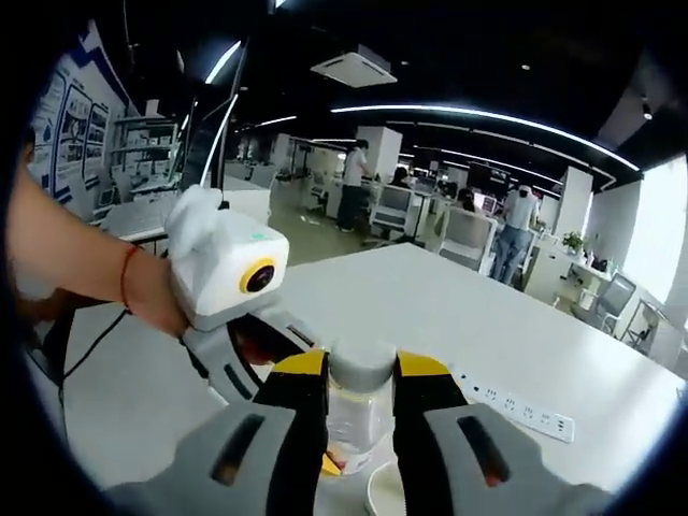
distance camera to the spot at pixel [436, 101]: 330.6 cm
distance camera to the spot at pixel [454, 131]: 470.5 cm
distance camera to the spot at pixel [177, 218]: 9.8 cm
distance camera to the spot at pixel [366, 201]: 356.4 cm
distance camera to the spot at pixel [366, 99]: 404.0 cm
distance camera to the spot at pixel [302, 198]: 497.9 cm
